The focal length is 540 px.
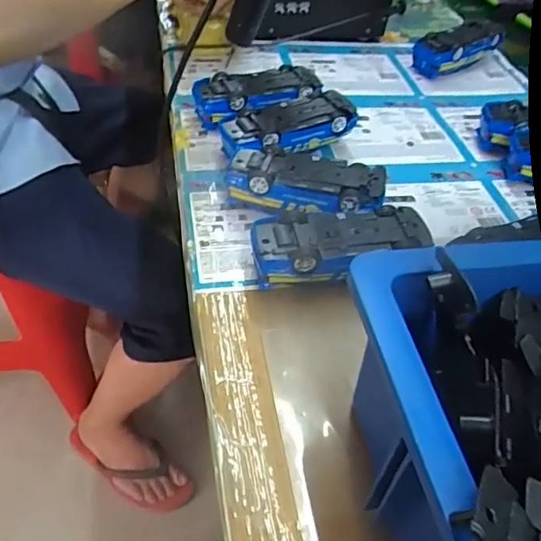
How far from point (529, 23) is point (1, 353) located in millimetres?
998

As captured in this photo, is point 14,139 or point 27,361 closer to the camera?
point 14,139

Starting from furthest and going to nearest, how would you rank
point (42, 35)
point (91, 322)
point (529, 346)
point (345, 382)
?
point (91, 322)
point (42, 35)
point (345, 382)
point (529, 346)

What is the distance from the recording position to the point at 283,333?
0.379m

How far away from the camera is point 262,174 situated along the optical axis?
0.435 meters

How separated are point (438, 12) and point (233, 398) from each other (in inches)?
29.83

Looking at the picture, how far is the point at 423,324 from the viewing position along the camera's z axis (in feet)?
0.979

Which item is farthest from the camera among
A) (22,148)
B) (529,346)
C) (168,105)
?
(22,148)

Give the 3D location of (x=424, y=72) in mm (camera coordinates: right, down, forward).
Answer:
(192, -249, 677)

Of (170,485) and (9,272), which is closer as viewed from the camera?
(9,272)

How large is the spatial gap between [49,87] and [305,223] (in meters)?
0.670

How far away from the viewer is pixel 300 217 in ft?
1.315

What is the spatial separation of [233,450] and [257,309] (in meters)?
0.109

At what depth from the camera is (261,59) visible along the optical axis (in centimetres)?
68.5

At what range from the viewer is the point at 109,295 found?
0.701 m

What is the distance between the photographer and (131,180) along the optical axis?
3.643ft

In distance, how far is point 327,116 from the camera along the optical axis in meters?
0.506

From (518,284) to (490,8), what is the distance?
30.11 inches

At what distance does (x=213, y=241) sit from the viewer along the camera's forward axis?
43.5 cm

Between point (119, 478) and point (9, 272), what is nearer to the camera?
point (9, 272)

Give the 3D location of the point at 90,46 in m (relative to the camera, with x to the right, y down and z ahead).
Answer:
(-0.528, -0.660, 1.574)

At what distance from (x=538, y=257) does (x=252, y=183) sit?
0.729ft

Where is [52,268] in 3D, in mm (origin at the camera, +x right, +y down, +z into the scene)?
(-277, -2, 680)
